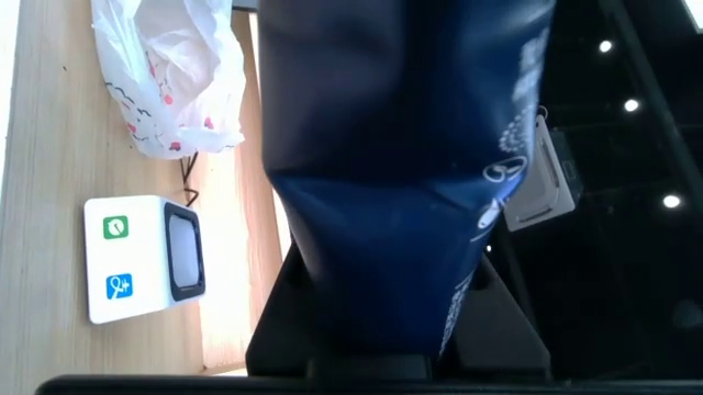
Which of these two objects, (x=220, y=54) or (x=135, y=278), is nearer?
(x=135, y=278)

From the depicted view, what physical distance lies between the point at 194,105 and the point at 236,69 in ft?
0.265

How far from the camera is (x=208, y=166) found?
67.9 cm

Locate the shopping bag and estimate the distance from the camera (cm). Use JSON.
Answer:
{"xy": [170, 71], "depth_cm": 54.7}

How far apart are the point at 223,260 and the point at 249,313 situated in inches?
4.00

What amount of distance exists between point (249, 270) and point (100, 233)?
1.182 ft

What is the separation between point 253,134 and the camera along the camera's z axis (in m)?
0.713

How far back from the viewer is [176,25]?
511mm

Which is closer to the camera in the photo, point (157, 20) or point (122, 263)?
point (122, 263)

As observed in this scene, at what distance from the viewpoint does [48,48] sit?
0.872 feet

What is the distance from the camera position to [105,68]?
34.7 centimetres

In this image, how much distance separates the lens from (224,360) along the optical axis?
562 millimetres

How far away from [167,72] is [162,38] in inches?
1.90

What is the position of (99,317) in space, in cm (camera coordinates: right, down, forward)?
(-18.7, 8.9, 26.4)

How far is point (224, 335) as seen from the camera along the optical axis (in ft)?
1.889

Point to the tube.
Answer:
(406, 131)

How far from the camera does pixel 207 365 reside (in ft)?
1.831

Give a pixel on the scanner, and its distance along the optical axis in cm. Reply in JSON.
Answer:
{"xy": [144, 258], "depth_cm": 28.2}

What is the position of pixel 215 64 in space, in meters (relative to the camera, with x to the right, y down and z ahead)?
(-0.195, -0.193, 0.518)
